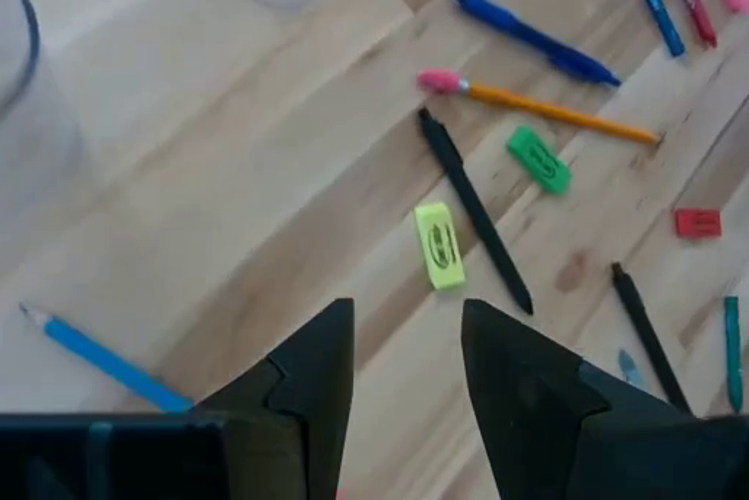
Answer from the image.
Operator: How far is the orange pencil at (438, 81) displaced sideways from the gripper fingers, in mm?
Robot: Best guess: 30 millimetres to the right.
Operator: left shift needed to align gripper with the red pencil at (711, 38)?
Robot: No
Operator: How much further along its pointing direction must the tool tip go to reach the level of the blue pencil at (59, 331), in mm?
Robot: 90 millimetres along the approach axis.
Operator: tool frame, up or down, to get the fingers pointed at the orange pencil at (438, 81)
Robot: The gripper should go up.
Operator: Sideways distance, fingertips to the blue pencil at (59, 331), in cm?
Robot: Something like 15.4 centimetres to the left.
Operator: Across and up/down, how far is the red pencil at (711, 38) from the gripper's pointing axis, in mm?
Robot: You'd move 270 millimetres to the right and 81 millimetres up.
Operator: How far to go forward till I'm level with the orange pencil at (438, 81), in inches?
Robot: 8.5 inches along the approach axis.
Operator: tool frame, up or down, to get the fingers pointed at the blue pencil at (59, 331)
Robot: The gripper should go down.
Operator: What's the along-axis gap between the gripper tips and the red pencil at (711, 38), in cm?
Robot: It's 32.7 centimetres.
